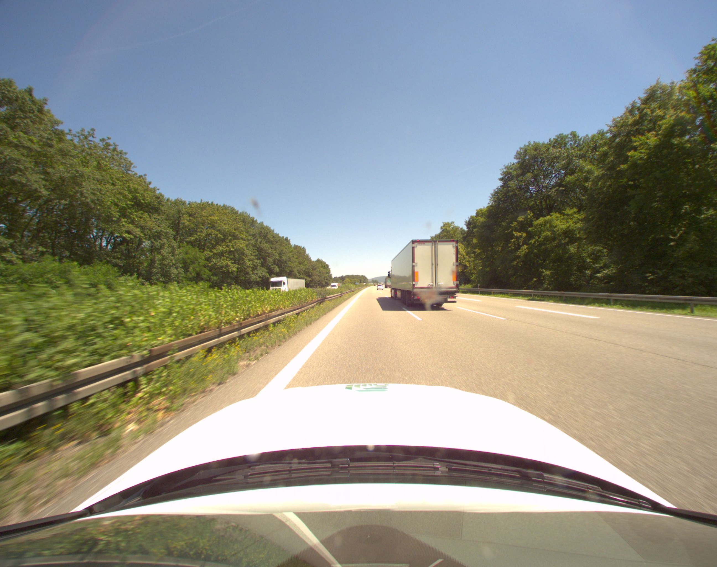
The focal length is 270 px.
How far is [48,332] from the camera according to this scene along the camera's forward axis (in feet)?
8.00

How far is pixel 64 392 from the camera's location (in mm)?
2582

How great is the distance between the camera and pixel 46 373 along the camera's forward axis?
2353 mm

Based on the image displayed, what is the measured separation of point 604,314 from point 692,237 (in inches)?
495

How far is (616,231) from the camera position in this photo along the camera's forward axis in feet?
69.6

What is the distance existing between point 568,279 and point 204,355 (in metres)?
33.8

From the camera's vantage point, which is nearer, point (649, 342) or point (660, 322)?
point (649, 342)

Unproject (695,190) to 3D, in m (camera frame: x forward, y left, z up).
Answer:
(17.48, -21.64, 5.84)

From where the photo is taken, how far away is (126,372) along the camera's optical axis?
3.23 m

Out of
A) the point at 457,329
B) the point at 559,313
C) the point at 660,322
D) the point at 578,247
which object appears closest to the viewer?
the point at 457,329

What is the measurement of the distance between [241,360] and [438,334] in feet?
17.4

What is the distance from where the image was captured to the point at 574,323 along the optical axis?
961 cm

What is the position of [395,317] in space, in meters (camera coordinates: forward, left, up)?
(12.22, -1.48, -1.61)

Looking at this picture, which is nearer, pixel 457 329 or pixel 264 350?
pixel 264 350

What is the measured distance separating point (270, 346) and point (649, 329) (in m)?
11.4

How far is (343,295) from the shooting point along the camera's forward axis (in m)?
29.5

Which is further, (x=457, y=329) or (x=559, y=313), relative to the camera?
(x=559, y=313)

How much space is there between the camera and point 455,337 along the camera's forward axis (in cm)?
749

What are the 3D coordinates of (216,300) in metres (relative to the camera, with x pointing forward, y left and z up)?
(5.65, 3.11, -0.39)

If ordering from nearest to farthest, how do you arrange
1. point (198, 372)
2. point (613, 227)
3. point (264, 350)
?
1. point (198, 372)
2. point (264, 350)
3. point (613, 227)

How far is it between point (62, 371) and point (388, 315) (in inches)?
449

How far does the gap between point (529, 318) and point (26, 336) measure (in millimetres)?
13300

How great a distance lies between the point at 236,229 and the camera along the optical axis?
187 feet
